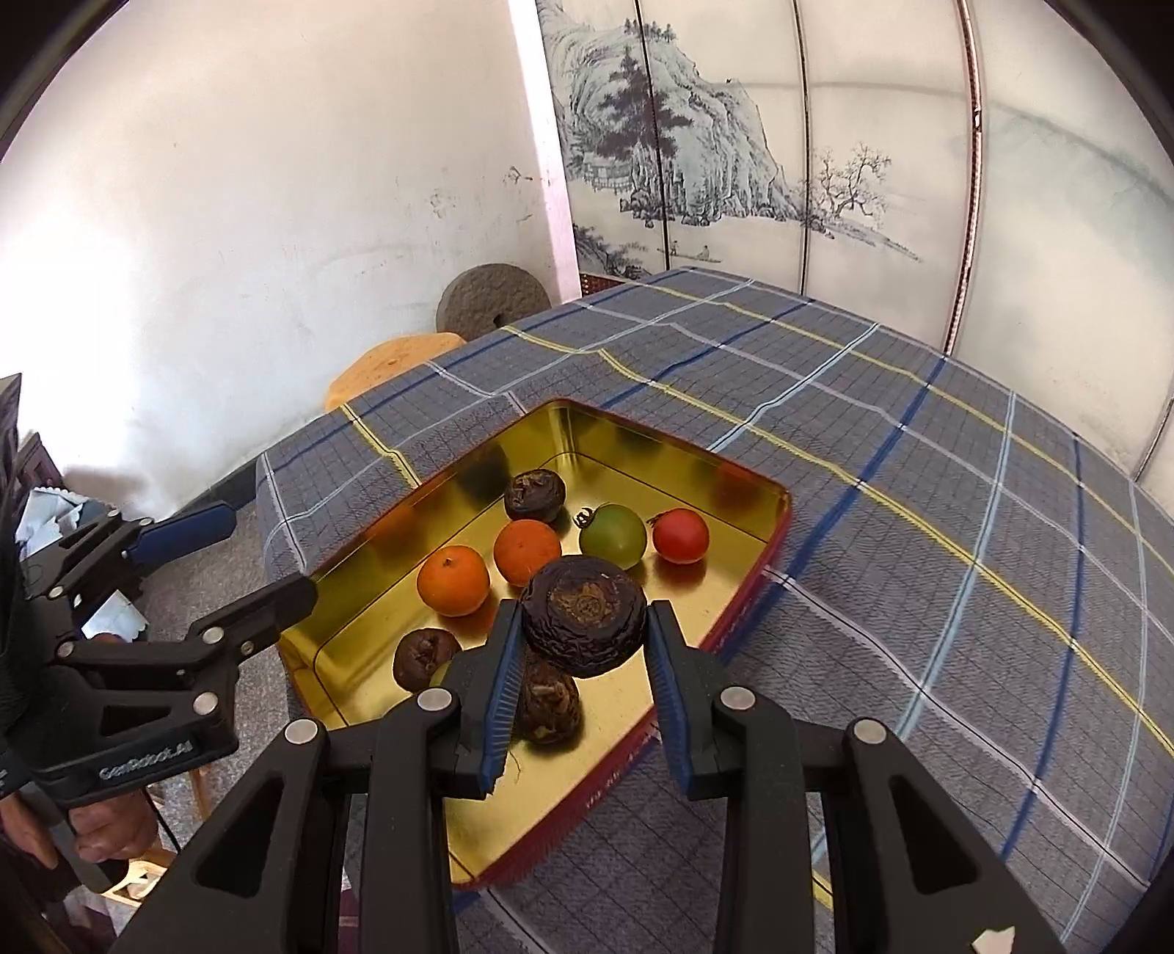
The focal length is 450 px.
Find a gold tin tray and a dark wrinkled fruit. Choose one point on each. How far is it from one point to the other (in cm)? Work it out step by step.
Gold tin tray: at (353, 661), depth ≈ 22.4 cm
Dark wrinkled fruit: at (585, 624), depth ≈ 11.0 cm
Difference across the image ≈ 14.7 cm
Depth difference = 22.4 − 11.0 = 11.4 cm
Total distance = √(difference across the image² + depth difference²) = √(14.7² + 11.4²) = 18.6 cm
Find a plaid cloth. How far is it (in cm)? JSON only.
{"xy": [954, 588], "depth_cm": 20.5}
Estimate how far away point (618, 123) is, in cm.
108.8
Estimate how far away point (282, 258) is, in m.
1.091
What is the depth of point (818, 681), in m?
0.189
